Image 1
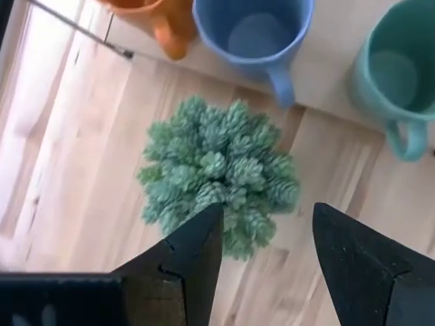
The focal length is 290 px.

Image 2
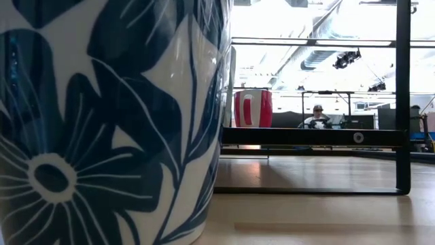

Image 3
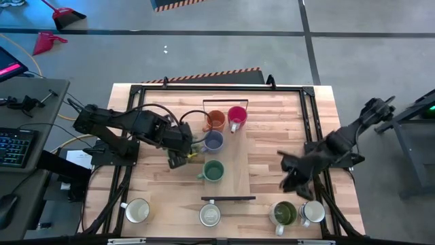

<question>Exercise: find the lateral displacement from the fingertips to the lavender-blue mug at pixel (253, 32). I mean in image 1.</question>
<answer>3 millimetres to the left</answer>
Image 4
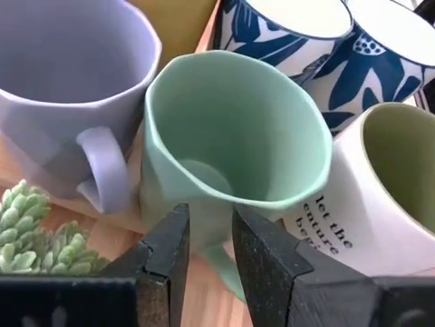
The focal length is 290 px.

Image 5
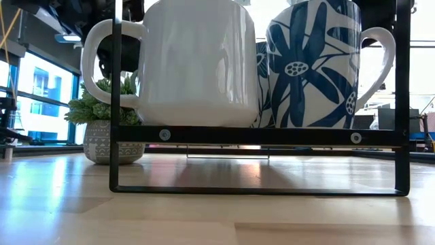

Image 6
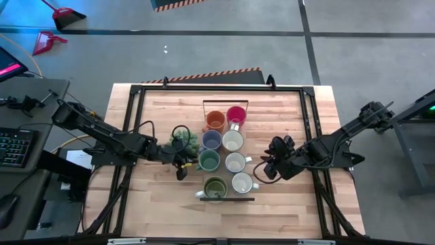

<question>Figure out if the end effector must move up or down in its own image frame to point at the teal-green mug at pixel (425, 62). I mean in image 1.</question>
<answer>Up</answer>
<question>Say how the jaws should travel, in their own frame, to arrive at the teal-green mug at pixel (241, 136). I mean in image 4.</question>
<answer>24 millimetres to the right / 7 millimetres up / 93 millimetres forward</answer>
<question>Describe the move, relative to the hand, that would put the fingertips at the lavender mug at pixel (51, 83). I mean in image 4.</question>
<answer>100 millimetres to the left / 41 millimetres up / 101 millimetres forward</answer>
